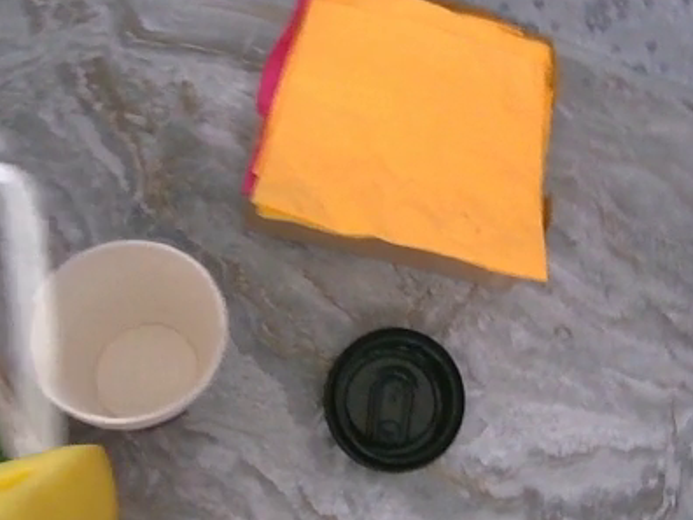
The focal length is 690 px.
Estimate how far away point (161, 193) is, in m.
0.48
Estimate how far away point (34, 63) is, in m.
0.50
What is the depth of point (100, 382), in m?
0.40
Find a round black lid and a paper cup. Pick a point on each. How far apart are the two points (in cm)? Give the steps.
Round black lid: pixel (392, 389), depth ≈ 45.0 cm
Paper cup: pixel (123, 359), depth ≈ 40.9 cm
Offset in the image plane ≈ 16.4 cm
Depth offset = 45.0 - 40.9 = 4.1 cm
Distance = √(offset in the image plane² + depth offset²) = √(16.4² + 4.1²) = 16.9 cm
